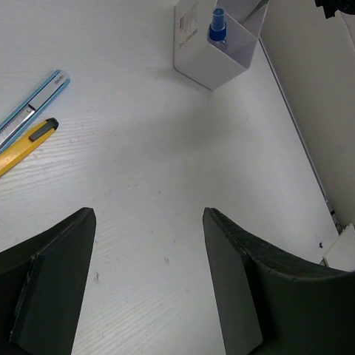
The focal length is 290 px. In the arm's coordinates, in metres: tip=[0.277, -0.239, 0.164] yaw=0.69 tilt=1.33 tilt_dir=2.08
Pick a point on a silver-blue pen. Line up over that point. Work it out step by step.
Silver-blue pen: at (20, 119)
Spot straight below the gripper: (54, 250)
Gap right in the picture ~ -0.051 m
Gap up in the picture ~ 0.119 m
Picture right, in the arm's axes = (cos(yaw), sin(yaw)) = (cos(0.69), sin(0.69)) = (0.771, 0.637)
Picture up, in the arm's axes = (-sin(yaw), cos(yaw)) = (-0.637, 0.771)
Move = gap right * picture right + gap up * picture up = -0.051 * (0.771, 0.637) + 0.119 * (-0.637, 0.771) = (-0.115, 0.059) m
Goal = tip + move = (0.277, -0.239) + (-0.115, 0.059) = (0.162, -0.180) m
Distance to move = sqrt((-0.115)**2 + 0.059**2) = 0.129 m
Lined up to begin with (within 0.02 m)? 0.129 >= 0.02, so no
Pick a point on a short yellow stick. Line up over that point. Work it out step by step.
Short yellow stick: at (13, 153)
Spot straight below the gripper: (54, 250)
Gap right in the picture ~ -0.051 m
Gap up in the picture ~ 0.081 m
Picture right, in the arm's axes = (cos(yaw), sin(yaw)) = (cos(0.69), sin(0.69)) = (0.771, 0.637)
Picture up, in the arm's axes = (-sin(yaw), cos(yaw)) = (-0.637, 0.771)
Move = gap right * picture right + gap up * picture up = -0.051 * (0.771, 0.637) + 0.081 * (-0.637, 0.771) = (-0.091, 0.030) m
Goal = tip + move = (0.277, -0.239) + (-0.091, 0.030) = (0.186, -0.209) m
Distance to move = sqrt((-0.091)**2 + 0.030**2) = 0.096 m
Lined up to begin with (within 0.02 m)? 0.096 >= 0.02, so no
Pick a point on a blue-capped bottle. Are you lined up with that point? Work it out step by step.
Blue-capped bottle: at (216, 30)
Spot straight below the gripper: (54, 250)
Gap right in the picture ~ 0.148 m
Gap up in the picture ~ 0.290 m
Picture right, in the arm's axes = (cos(yaw), sin(yaw)) = (cos(0.69), sin(0.69)) = (0.771, 0.637)
Picture up, in the arm's axes = (-sin(yaw), cos(yaw)) = (-0.637, 0.771)
Move = gap right * picture right + gap up * picture up = 0.148 * (0.771, 0.637) + 0.290 * (-0.637, 0.771) = (-0.071, 0.318) m
Goal = tip + move = (0.277, -0.239) + (-0.071, 0.318) = (0.206, 0.079) m
Distance to move = sqrt((-0.071)**2 + 0.318**2) = 0.326 m
Lined up (within 0.02 m)? 0.326 >= 0.02, so no
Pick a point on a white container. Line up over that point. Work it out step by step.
White container: at (205, 60)
Spot straight below the gripper: (54, 250)
Gap right in the picture ~ 0.167 m
Gap up in the picture ~ 0.282 m
Picture right, in the arm's axes = (cos(yaw), sin(yaw)) = (cos(0.69), sin(0.69)) = (0.771, 0.637)
Picture up, in the arm's axes = (-sin(yaw), cos(yaw)) = (-0.637, 0.771)
Move = gap right * picture right + gap up * picture up = 0.167 * (0.771, 0.637) + 0.282 * (-0.637, 0.771) = (-0.051, 0.324) m
Goal = tip + move = (0.277, -0.239) + (-0.051, 0.324) = (0.226, 0.085) m
Distance to move = sqrt((-0.051)**2 + 0.324**2) = 0.328 m
Lined up to begin with (within 0.02 m)? 0.328 >= 0.02, so no
